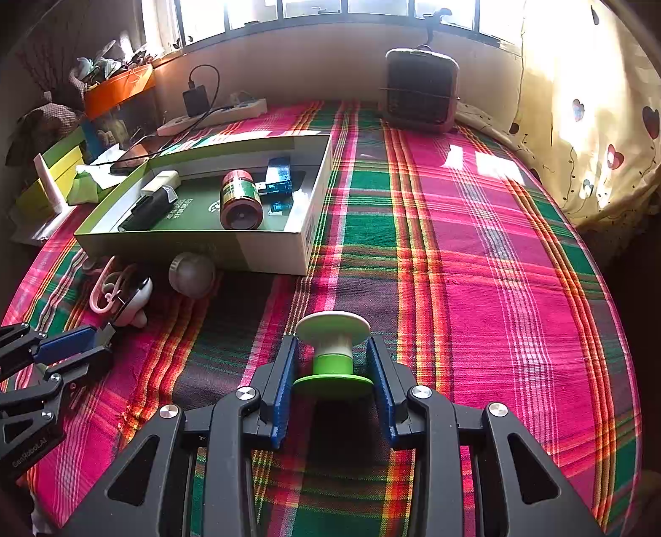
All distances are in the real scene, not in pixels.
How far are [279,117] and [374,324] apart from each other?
0.426m

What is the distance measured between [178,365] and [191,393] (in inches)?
0.78

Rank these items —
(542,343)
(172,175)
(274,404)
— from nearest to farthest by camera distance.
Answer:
(274,404), (542,343), (172,175)

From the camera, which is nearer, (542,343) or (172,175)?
(542,343)

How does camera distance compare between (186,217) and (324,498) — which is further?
(186,217)

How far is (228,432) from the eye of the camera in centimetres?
5.8

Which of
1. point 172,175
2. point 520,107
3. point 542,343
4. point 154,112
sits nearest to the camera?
point 542,343

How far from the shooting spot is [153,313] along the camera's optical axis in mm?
144

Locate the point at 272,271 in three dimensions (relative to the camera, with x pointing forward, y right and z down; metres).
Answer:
(0.160, -0.036, 0.002)

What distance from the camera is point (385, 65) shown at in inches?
11.57

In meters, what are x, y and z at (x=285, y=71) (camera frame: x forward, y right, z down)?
(0.456, -0.101, -0.446)

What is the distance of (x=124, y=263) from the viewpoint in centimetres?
16.3

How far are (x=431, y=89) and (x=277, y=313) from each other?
36.5 centimetres

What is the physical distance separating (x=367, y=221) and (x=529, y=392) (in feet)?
0.533

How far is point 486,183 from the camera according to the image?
0.241 meters

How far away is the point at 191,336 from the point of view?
0.439ft

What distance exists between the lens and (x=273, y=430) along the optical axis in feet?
0.216

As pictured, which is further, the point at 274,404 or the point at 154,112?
the point at 154,112

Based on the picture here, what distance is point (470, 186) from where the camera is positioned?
0.767 ft

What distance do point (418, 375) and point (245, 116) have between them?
515mm

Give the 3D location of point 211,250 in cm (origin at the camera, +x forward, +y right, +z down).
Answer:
(15.1, -7.5, -1.2)

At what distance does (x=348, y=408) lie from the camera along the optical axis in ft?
0.353

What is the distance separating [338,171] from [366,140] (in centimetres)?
10.0
